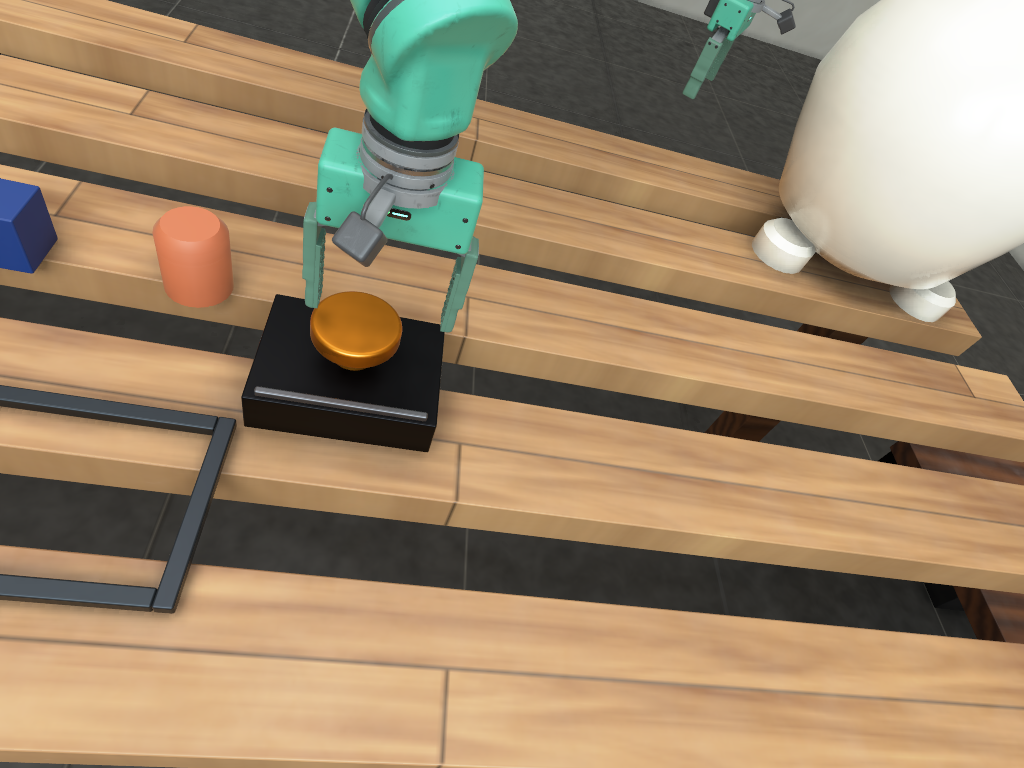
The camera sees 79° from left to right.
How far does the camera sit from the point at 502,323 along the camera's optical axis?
74.1 cm

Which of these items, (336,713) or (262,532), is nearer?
(336,713)

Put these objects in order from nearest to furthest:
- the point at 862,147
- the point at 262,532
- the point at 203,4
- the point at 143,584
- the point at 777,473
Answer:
1. the point at 143,584
2. the point at 777,473
3. the point at 862,147
4. the point at 262,532
5. the point at 203,4

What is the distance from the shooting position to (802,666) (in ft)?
1.879

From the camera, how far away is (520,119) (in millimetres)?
1052

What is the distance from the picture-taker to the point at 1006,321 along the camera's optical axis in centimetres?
258.8

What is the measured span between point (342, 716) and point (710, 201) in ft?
3.097

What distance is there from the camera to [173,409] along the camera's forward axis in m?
0.560

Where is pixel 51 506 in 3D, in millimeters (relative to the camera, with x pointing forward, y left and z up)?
(1160, 854, -227)

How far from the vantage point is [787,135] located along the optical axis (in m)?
3.162

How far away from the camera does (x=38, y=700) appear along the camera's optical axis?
409mm

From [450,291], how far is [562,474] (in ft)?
0.741

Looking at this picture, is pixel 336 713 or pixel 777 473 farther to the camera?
pixel 777 473

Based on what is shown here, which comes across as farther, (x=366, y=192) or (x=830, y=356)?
(x=830, y=356)

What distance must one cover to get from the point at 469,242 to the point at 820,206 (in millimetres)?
668

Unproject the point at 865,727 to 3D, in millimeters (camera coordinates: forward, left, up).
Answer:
(553, -312, -304)

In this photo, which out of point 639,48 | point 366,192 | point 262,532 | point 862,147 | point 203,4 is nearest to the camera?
point 366,192

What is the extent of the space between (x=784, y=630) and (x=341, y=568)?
88.5cm

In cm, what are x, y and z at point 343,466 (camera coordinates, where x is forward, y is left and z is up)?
(57.1, 15.4, -7.5)

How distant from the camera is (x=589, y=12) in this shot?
3.469 m

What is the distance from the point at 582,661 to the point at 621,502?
0.164 meters

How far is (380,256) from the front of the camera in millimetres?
755

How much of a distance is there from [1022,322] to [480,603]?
304.3 centimetres
